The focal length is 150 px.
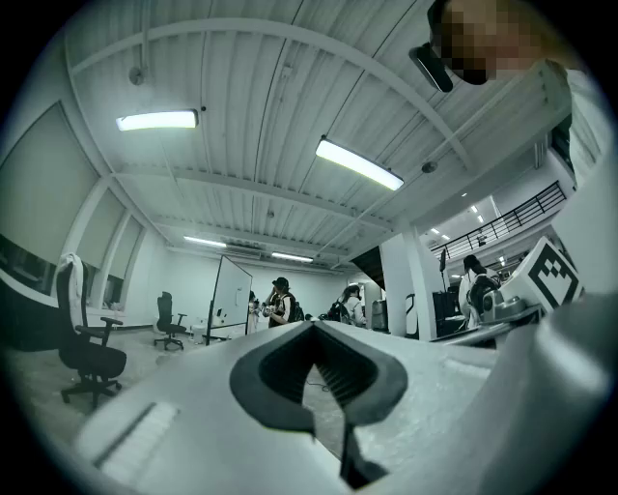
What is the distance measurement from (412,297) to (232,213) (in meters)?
4.031

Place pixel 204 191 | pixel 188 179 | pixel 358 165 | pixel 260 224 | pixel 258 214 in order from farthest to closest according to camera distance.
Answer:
1. pixel 260 224
2. pixel 258 214
3. pixel 204 191
4. pixel 188 179
5. pixel 358 165

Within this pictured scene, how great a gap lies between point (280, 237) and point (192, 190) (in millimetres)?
2180

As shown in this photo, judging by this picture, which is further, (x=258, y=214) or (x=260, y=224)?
(x=260, y=224)

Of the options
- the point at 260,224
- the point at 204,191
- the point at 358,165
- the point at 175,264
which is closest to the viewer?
the point at 358,165

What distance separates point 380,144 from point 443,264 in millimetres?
2378

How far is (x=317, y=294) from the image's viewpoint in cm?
465.6

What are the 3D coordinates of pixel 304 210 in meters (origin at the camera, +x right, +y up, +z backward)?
(-0.113, 0.703, -2.653)

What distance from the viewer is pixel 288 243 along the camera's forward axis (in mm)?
3703

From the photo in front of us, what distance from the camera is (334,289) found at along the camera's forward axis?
4883 mm

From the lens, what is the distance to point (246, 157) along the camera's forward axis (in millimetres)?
1627

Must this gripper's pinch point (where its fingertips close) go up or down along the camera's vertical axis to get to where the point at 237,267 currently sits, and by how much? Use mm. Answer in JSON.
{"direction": "down", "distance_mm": 230}

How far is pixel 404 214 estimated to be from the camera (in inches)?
99.91

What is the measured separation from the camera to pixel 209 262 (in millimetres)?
3932

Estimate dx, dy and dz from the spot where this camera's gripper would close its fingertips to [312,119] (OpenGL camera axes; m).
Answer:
(0.009, 1.395, -1.119)

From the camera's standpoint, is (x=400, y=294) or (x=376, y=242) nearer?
(x=400, y=294)

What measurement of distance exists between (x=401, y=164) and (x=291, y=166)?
1500mm

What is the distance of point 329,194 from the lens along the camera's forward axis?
2.269 meters

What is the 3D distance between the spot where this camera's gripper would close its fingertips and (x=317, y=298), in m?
4.757

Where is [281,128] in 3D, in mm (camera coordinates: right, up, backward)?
(-319, 1312, -1314)

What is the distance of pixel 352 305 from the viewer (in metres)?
1.781

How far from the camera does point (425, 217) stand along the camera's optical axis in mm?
2251

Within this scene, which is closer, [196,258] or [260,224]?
[260,224]

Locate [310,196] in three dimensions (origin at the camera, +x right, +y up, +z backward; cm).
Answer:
(-0.5, 82.9, -227.4)

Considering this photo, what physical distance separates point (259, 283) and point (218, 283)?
2905mm

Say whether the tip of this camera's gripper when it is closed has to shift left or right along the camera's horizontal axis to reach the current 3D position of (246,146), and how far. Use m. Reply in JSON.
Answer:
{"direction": "left", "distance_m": 0.789}

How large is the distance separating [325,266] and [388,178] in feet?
11.861
